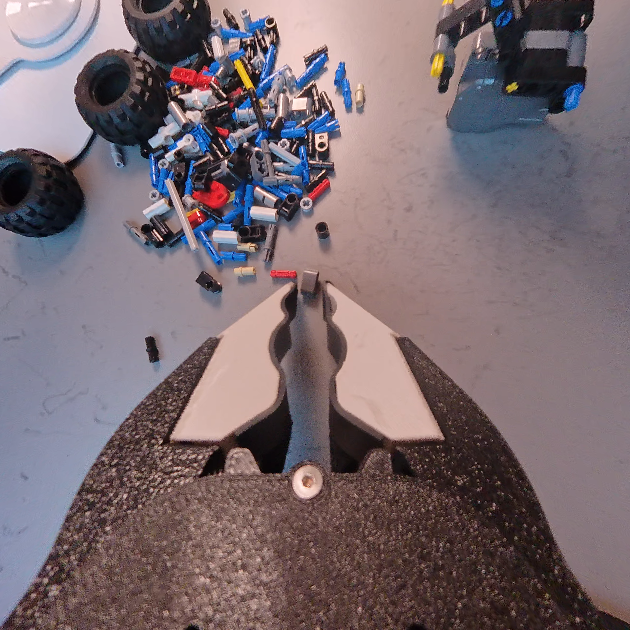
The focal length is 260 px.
- Nearer to camera: the red pin located at column 283, row 273, or point column 67, row 37?
- The red pin located at column 283, row 273
- Of point column 348, row 357 and point column 238, row 98, is the latter farther from the camera?
- Yes
- Pick the farther one: point column 173, row 127 or point column 414, row 392.
- Point column 173, row 127
